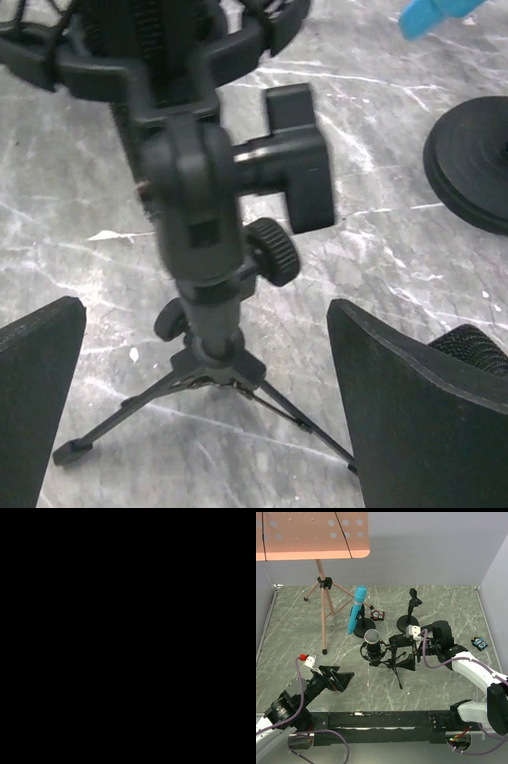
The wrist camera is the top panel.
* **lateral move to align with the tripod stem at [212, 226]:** 4 mm right
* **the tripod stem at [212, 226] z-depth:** 88 mm
